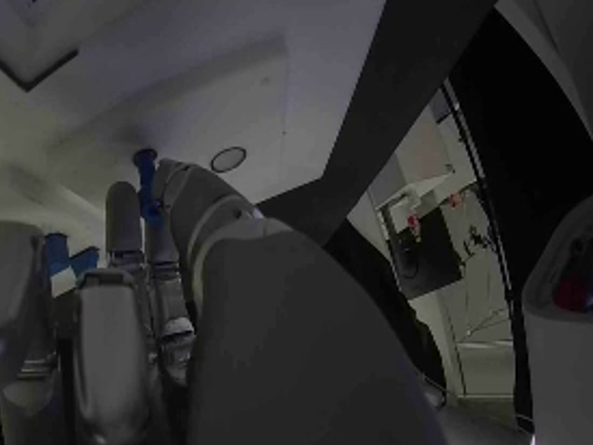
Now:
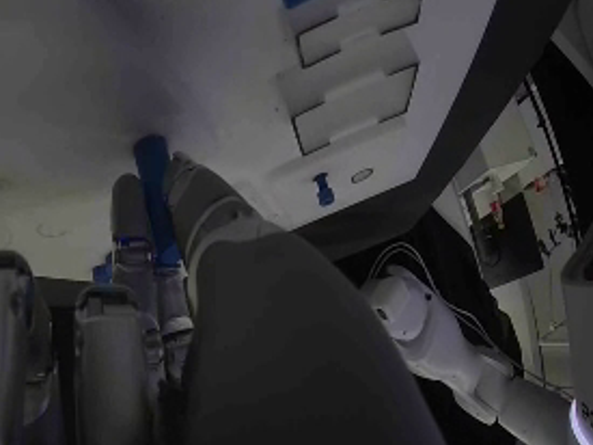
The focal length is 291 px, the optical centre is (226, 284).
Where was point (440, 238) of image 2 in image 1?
[357, 253]
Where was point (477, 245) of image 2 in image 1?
[395, 258]
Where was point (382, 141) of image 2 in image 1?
[252, 94]
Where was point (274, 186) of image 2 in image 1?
[69, 183]
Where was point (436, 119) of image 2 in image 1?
[351, 66]
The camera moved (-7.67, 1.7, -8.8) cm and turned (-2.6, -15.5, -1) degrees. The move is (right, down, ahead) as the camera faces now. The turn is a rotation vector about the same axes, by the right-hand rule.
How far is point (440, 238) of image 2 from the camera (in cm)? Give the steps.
Same point in image 1: (357, 253)
Lens distortion: too large to triangulate
Depth ≈ 125.5 cm
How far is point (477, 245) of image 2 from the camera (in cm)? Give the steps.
Same point in image 1: (395, 258)
Lens distortion: too large to triangulate
Depth ≈ 125.8 cm
